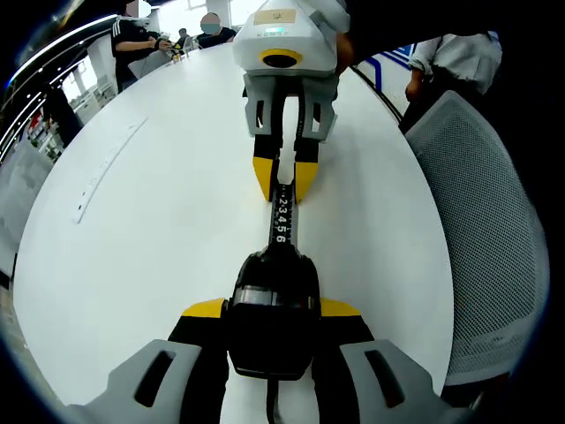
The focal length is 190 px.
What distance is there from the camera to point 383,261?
0.171m

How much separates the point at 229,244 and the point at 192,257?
0.042 meters

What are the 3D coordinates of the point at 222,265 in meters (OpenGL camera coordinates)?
(-0.052, -0.049, -0.168)

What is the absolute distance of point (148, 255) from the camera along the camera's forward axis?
0.169m

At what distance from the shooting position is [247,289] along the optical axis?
0.239ft

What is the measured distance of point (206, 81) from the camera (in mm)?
430

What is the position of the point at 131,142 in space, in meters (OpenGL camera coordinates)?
(-0.308, 0.151, -0.283)

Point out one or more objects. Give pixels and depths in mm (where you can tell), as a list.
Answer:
- tape measure (274,310): 69 mm
- chair (485,221)

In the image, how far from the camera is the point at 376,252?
0.581 feet

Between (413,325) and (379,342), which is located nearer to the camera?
(379,342)

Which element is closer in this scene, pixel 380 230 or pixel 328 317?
pixel 328 317

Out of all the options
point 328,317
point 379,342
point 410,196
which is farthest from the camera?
point 410,196

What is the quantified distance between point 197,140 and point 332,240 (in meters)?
0.252

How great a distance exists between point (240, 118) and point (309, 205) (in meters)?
0.208

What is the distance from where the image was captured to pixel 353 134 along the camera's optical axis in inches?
10.91

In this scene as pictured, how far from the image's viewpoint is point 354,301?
0.502ft

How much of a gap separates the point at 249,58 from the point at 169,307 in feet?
0.737

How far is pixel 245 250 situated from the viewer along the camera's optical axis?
0.177 m
